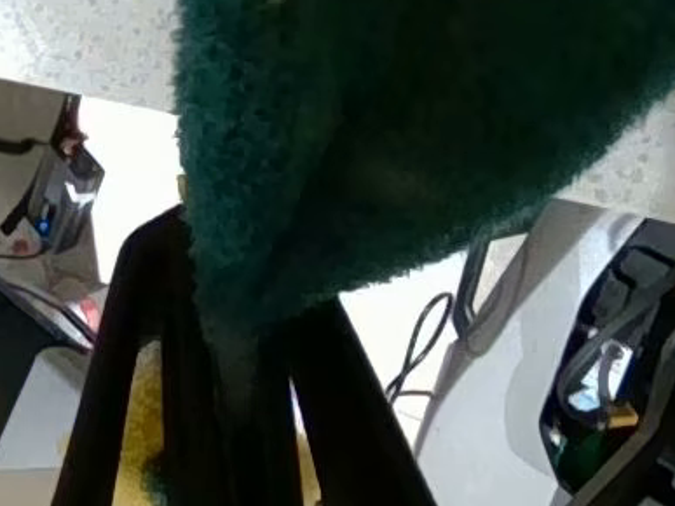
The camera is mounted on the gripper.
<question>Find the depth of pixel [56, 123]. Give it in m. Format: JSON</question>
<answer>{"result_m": 1.925}</answer>
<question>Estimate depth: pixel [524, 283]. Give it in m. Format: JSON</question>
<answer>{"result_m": 1.103}</answer>
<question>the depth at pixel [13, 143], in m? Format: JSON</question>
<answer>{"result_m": 2.005}</answer>
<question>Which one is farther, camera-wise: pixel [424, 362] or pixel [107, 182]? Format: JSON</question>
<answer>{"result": "pixel [107, 182]"}</answer>
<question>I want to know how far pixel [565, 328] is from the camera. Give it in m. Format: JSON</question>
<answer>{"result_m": 1.094}</answer>
